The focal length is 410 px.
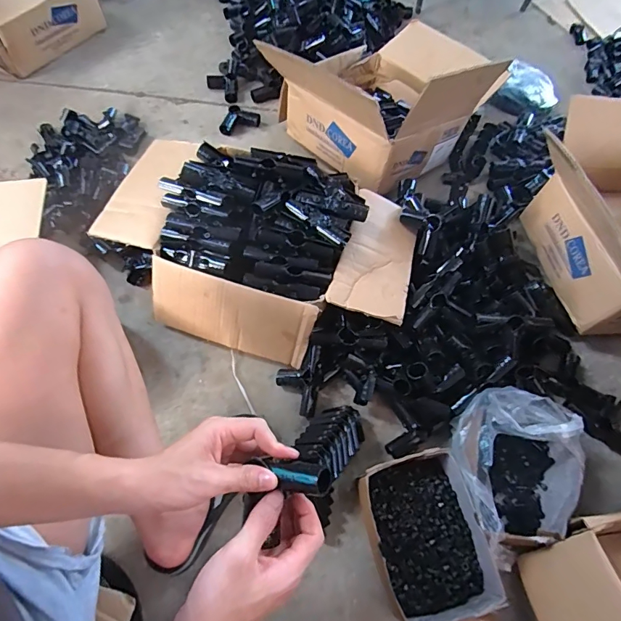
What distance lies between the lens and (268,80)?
1072mm

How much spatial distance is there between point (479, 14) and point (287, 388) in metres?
1.457

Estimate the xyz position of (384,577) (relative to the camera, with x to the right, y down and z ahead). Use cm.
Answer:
(10.2, 36.8, 56.4)

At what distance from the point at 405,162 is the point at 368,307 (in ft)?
1.218

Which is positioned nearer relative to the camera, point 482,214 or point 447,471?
point 447,471

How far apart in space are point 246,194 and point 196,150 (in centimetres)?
16.4

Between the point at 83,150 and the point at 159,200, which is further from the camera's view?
the point at 83,150

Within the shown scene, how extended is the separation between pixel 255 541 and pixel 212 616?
0.189 ft

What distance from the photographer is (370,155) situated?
868 mm

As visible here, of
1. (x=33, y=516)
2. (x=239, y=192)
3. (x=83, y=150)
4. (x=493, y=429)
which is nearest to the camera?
(x=33, y=516)

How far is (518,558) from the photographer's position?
635 millimetres

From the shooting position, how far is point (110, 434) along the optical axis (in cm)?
48.7

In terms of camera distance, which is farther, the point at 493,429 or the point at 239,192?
the point at 239,192

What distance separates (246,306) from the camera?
71.0cm

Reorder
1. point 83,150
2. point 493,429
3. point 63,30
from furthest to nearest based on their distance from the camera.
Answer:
point 63,30
point 83,150
point 493,429

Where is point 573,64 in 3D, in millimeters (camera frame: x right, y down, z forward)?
(836, -781, 1302)

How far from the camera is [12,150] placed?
3.169 feet

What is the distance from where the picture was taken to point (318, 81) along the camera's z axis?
0.957m

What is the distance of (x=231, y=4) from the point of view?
1.250 m

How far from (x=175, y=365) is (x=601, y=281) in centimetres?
80.2

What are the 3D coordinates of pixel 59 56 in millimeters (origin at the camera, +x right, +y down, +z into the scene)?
(-692, -700, 1128)

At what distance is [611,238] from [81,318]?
75.8cm

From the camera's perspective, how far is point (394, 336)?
762 mm
